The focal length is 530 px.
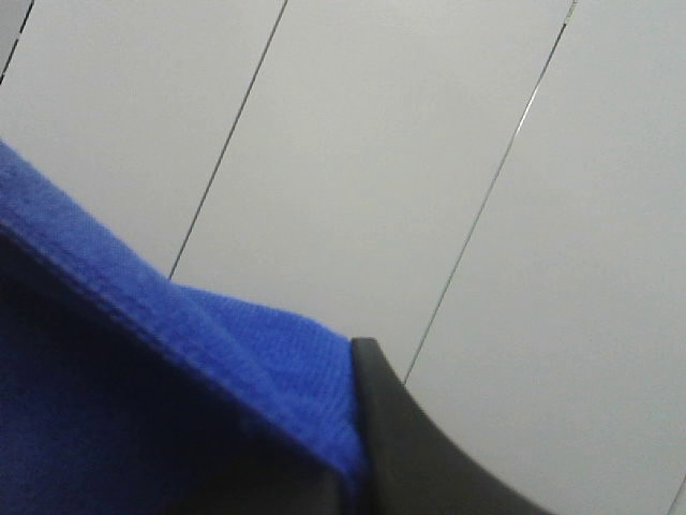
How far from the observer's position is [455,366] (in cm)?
74.7

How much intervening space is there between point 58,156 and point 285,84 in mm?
351

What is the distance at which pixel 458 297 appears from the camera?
74.5 centimetres

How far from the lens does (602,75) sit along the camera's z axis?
2.367 feet

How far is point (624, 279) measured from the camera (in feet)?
2.380

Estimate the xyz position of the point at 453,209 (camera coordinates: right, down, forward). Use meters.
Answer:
(0.154, -0.041, 0.743)

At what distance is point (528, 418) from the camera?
0.740m

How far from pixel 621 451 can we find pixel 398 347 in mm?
326

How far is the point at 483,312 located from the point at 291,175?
1.086 feet

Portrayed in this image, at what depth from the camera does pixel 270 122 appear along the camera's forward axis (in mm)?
764

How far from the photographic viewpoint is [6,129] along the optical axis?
31.33 inches

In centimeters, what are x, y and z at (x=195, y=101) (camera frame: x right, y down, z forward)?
(-21.2, -19.7, 77.3)

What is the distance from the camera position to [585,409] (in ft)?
2.405

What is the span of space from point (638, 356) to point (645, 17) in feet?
1.478

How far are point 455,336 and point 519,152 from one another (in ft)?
0.874

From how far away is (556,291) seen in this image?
73.2cm

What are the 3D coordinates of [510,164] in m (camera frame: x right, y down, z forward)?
(0.229, -0.101, 0.735)

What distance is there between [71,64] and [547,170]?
69.1 centimetres
